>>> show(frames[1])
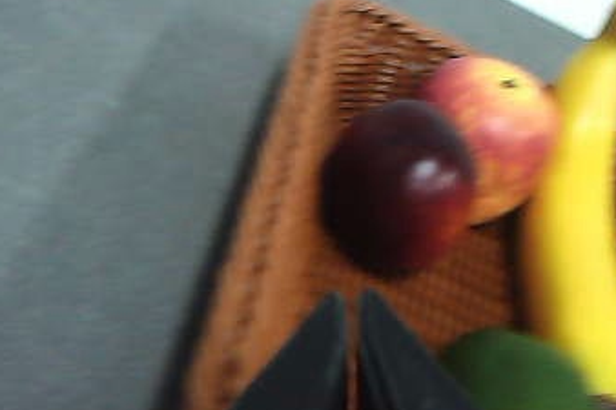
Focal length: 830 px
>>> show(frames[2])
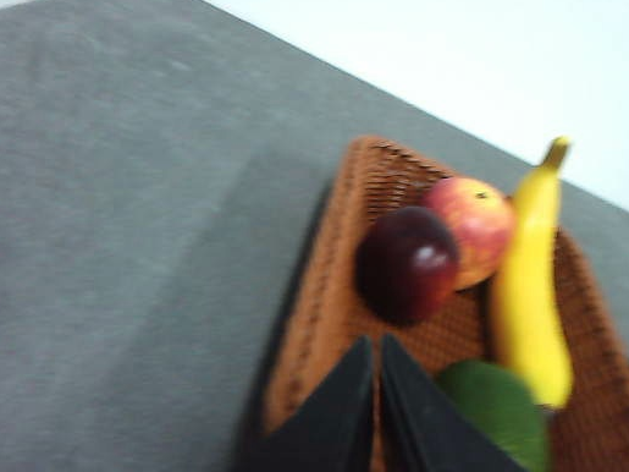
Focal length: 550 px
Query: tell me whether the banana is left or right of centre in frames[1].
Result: right
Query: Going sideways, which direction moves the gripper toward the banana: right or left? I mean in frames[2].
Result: right
